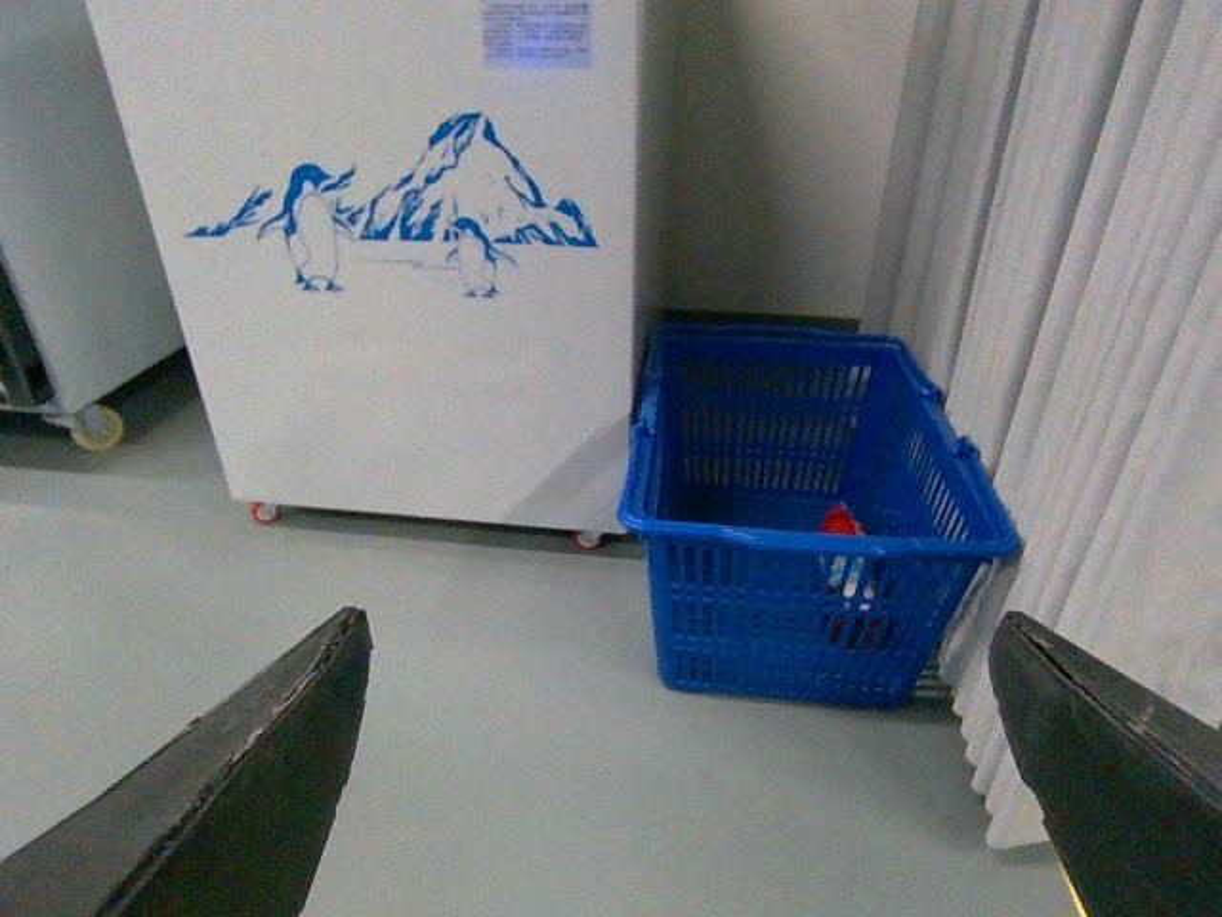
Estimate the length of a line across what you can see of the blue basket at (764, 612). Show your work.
Actual size ≈ 33.5 cm
Edge pixels: (622, 497), (1019, 535)
Apparent size = sqrt((1019 - 622)^2 + (535 - 497)^2) = 399 px
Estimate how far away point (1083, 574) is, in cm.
53.0
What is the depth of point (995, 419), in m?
0.688
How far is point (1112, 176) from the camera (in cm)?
50.8
